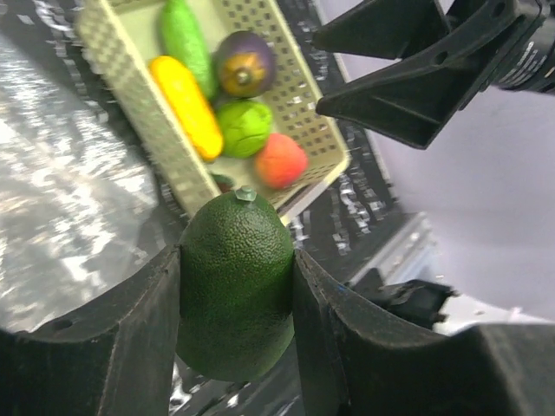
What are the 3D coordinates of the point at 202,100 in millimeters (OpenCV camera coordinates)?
(-80, -115, 394)

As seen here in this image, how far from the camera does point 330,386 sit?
8.2 centimetres

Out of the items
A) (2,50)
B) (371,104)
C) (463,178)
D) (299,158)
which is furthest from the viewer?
(463,178)

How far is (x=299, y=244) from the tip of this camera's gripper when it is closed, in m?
0.39

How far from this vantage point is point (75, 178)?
34.2cm

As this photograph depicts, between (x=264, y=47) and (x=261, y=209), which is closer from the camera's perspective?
(x=261, y=209)

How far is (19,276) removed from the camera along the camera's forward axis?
30.0cm

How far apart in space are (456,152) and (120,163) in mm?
548

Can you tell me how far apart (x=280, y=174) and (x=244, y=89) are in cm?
11.7

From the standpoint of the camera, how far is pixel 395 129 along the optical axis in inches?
10.48

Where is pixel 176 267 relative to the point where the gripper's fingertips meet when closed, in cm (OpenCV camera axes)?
(-1.7, 0.1, -2.5)

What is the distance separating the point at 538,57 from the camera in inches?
9.73

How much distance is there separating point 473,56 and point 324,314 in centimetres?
19.4

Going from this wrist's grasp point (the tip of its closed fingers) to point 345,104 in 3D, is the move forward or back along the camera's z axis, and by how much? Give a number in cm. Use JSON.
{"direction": "forward", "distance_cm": 10.7}

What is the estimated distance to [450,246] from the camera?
74.7cm

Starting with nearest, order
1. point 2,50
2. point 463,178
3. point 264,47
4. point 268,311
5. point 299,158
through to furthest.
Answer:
1. point 268,311
2. point 2,50
3. point 264,47
4. point 299,158
5. point 463,178

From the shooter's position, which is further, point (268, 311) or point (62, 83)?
point (62, 83)

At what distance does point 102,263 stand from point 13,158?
123 millimetres

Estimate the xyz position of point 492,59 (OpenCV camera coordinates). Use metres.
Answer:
(0.115, -0.080, 0.211)

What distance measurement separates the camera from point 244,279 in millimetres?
126

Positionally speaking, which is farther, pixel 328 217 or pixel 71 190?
pixel 328 217

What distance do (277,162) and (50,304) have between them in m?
0.28

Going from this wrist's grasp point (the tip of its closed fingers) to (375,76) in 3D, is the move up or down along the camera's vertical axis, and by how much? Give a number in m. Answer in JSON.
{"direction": "up", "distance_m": 0.101}

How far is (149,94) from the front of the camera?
333mm

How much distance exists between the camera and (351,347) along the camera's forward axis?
0.217 feet

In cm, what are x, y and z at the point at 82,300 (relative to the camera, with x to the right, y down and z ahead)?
(-18.1, 8.6, 33.1)
